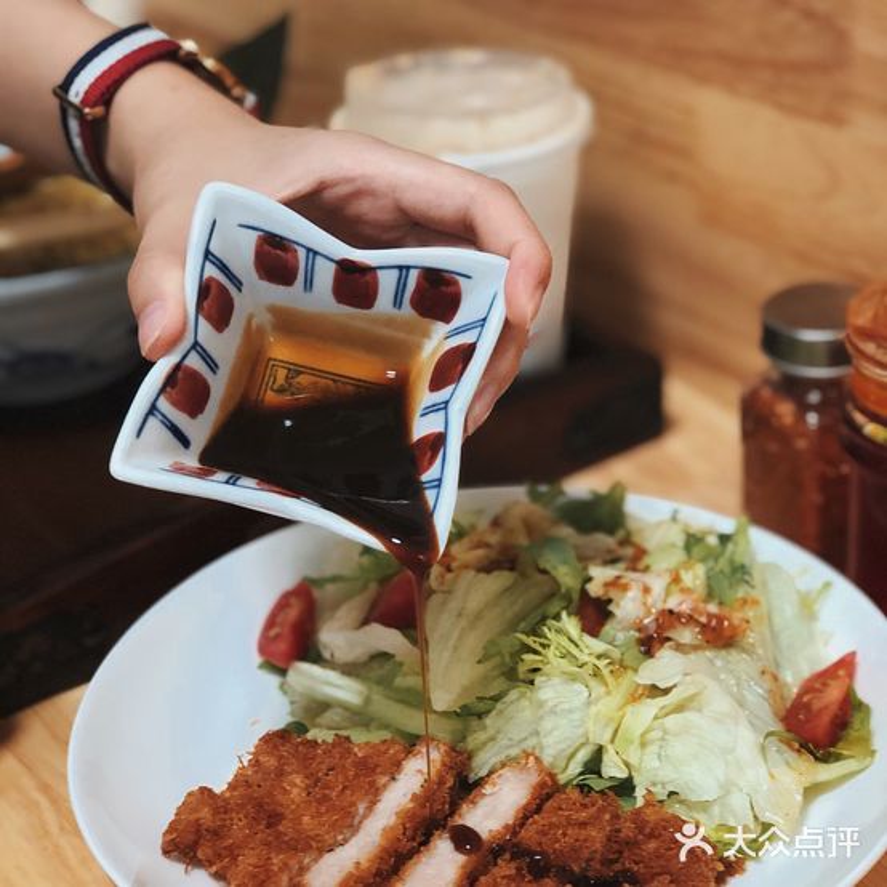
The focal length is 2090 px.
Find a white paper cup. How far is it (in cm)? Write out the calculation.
Position in the image: (487, 140)
Opposite edges: (417, 53), (564, 345)
Size in pixels = √((564 - 417)² + (345 - 53)²) = 327 px
Physical size ≈ 12.8 cm
Distance = focal length · physical size / size in pixels = 2090 · 12.8 / 327 = 81.8 cm
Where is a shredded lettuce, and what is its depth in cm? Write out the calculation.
Position in the image: (581, 676)
Opposite edges: (322, 623), (865, 705)
Size in pixels = √((865 - 322)² + (705 - 623)²) = 549 px
Physical size ≈ 18.0 cm
Distance = focal length · physical size / size in pixels = 2090 · 18.0 / 549 = 68.5 cm
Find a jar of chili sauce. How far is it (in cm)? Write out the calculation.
Position in the image: (866, 441)
Opposite edges: (866, 287), (886, 610)
Size in pixels = √((886 - 866)² + (610 - 287)²) = 324 px
Physical size ≈ 10.8 cm
Distance = focal length · physical size / size in pixels = 2090 · 10.8 / 324 = 69.7 cm
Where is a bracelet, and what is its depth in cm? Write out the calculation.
Position in the image: (111, 76)
Opposite edges: (63, 130), (196, 47)
Size in pixels = √((196 - 63)² + (130 - 47)²) = 157 px
Physical size ≈ 5.3 cm
Distance = focal length · physical size / size in pixels = 2090 · 5.3 / 157 = 70.6 cm
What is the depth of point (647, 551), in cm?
73.0
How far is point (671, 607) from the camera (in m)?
0.69
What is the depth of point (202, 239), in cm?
61.3
